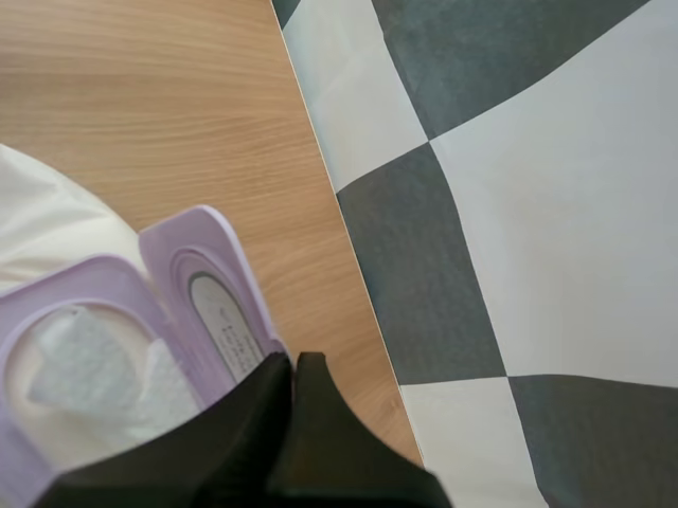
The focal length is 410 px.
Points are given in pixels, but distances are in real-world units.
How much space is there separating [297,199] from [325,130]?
7.8cm

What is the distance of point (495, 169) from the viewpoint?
23.2 cm

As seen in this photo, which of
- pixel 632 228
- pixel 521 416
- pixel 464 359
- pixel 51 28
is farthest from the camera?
pixel 464 359

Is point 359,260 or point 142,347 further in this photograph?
point 359,260

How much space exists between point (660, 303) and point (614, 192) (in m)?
0.052

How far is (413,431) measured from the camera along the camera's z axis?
0.279 m

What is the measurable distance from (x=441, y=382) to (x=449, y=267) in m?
0.083

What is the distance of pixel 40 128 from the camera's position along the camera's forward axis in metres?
0.190

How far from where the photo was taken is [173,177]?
0.727 feet

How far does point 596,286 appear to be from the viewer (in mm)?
197

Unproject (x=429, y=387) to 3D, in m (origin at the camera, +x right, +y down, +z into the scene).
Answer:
(0.063, 0.093, 0.294)

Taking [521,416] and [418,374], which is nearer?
[521,416]

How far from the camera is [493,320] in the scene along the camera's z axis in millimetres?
250

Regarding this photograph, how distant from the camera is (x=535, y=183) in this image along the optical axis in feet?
0.709

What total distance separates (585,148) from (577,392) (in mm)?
126

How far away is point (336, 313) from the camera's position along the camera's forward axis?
264mm

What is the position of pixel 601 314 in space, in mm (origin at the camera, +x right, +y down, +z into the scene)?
(126, 28, 198)

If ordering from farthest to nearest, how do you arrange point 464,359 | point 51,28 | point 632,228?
point 464,359 → point 51,28 → point 632,228

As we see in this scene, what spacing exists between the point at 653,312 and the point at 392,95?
0.622 feet

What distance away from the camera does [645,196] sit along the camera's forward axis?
174 mm

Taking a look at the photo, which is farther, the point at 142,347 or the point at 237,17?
the point at 237,17

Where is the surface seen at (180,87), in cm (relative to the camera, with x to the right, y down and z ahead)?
(-9.3, -9.9, 23.6)

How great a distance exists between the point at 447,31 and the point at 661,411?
22.1 cm
